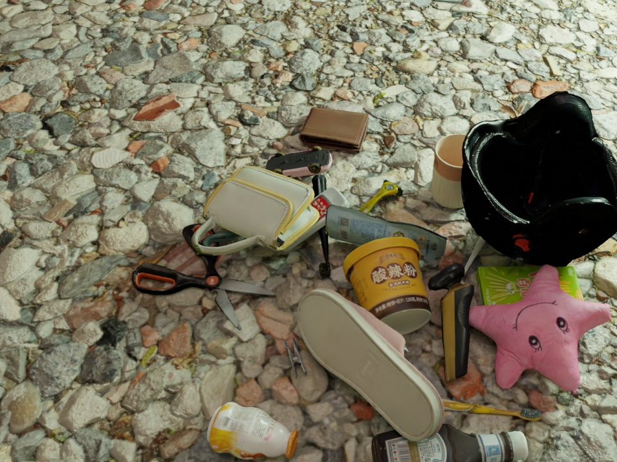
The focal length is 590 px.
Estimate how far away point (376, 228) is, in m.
0.915
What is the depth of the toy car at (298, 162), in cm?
108.2
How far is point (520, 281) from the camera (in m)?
0.913
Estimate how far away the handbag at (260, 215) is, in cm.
93.1
